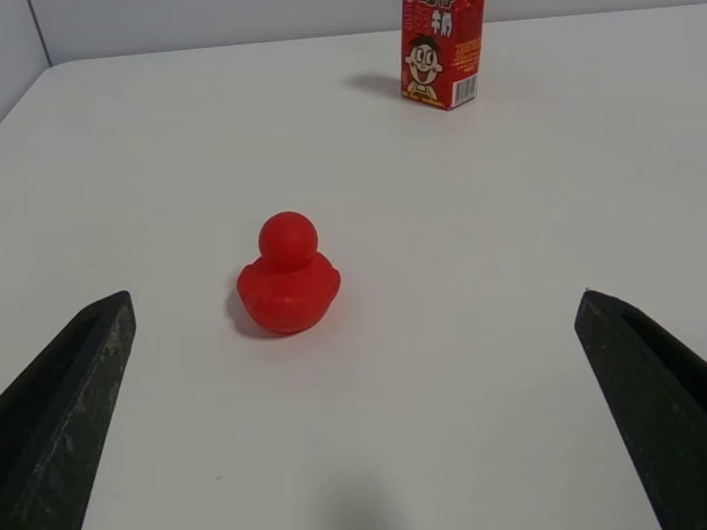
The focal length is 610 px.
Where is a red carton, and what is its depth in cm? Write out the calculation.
Position in the image: (449, 61)
Opposite edges: (401, 42), (479, 45)
Size in the image = √((479 − 401)² + (45 − 42)²) = 78 px
Physical size ≈ 5.5 cm
Depth = focal length × physical size / size in the image = 610 × 5.5 / 78 = 43.0 cm
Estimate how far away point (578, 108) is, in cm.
42.7
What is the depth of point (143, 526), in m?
0.208
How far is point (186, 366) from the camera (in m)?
0.265
